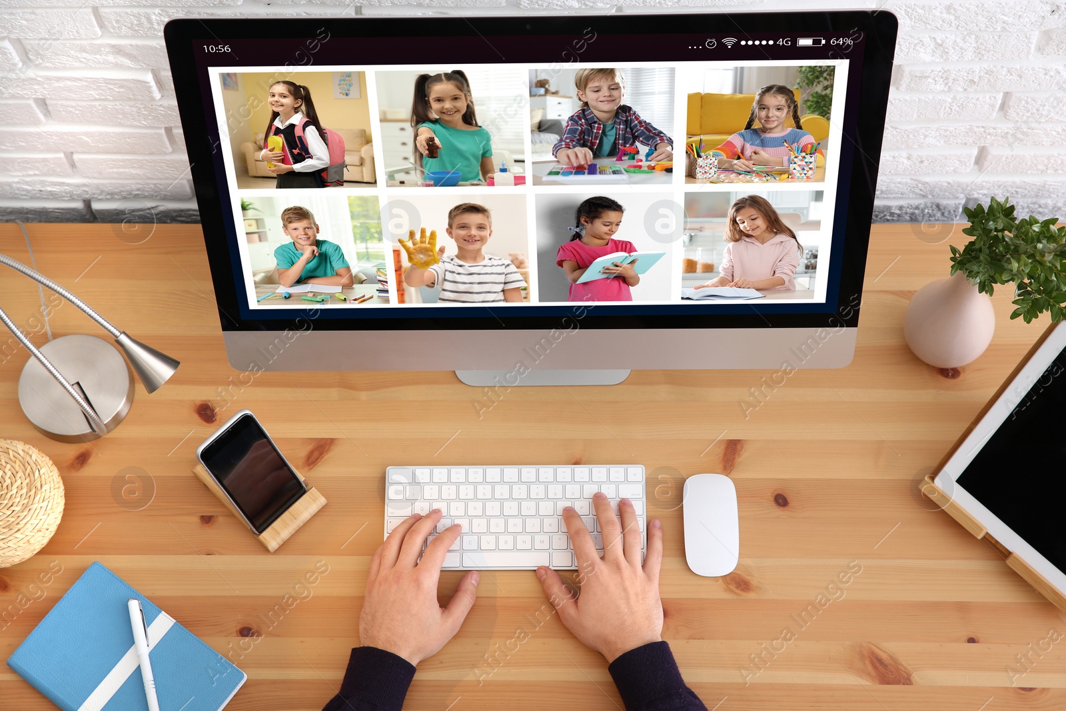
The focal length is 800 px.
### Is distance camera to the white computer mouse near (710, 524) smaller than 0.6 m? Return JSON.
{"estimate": false}

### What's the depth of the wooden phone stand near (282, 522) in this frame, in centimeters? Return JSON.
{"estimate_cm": 85.4}

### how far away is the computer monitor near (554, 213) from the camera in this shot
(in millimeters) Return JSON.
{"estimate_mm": 788}

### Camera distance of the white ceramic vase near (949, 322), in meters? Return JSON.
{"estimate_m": 0.911}

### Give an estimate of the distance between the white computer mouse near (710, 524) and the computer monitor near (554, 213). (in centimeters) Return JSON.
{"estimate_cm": 36.7}

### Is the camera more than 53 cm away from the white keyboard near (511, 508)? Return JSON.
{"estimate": true}

